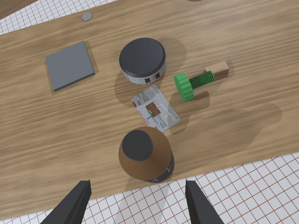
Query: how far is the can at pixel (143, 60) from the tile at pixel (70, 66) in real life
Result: 16.1 cm
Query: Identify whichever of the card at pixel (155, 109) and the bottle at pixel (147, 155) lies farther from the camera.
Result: The card
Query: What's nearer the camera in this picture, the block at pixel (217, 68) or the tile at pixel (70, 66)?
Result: The block
